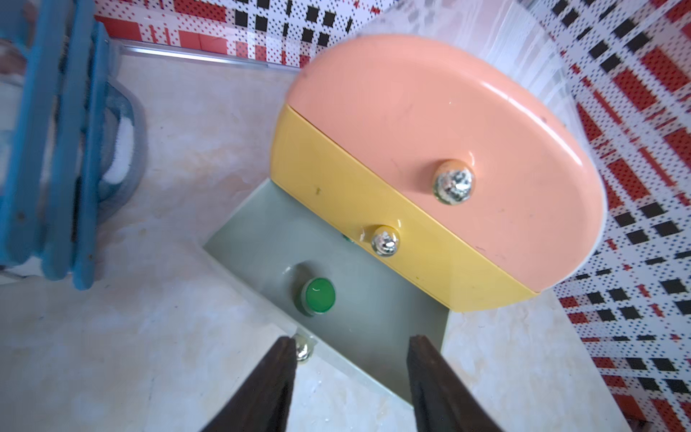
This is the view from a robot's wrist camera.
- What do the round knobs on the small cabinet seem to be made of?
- They seem to be made of shiny metal or a metallic-looking plastic.
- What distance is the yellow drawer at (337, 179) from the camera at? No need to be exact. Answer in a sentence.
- The depth at the yellow drawer at (337, 179) is 17 centimeters.
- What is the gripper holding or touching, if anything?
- Nothing that can be seen
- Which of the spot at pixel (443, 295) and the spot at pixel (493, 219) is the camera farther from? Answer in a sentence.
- Comparing how far the spot at pixel (443, 295) and the spot at pixel (493, 219) are from the camera, the farther is the spot at pixel (443, 295).
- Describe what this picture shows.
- A gripper's dark fingers reach toward a small rounded cabinet with a pink top and an open drawer holding a green round object, on a pale surface beside red, black and white patterned tiles, with a blue rack at the left.
